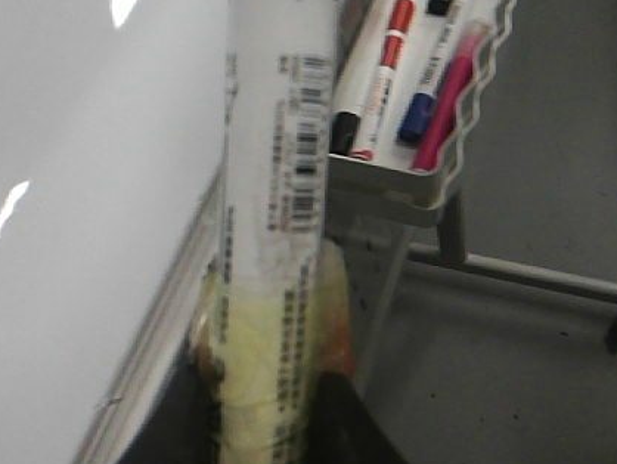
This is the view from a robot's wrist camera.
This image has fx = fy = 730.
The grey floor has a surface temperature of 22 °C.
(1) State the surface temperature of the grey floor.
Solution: The grey floor's surface temperature is 22 °C.
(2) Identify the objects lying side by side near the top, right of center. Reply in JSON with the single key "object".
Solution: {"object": "markers"}
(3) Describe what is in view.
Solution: A blurry white object with a printed barcode label fills the middle of the view, with a yellowish part at its lower end. To the left is a glossy white board, and at the upper right a white tray holds several markers. A grey floor is visible below.
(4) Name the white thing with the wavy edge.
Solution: A tray
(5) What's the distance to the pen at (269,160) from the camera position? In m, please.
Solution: 0.096 m
